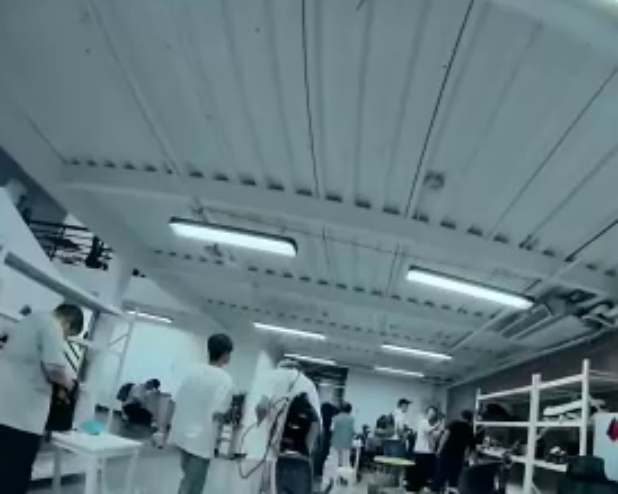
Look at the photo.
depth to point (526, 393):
3.29 m.
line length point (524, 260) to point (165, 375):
6.04 m.
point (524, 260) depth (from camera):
2.58 m.
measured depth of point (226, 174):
3.11 m.
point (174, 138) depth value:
2.87 m.
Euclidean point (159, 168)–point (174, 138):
0.52 m.
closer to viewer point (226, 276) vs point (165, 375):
Point (226, 276).
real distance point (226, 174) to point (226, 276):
2.18 m.
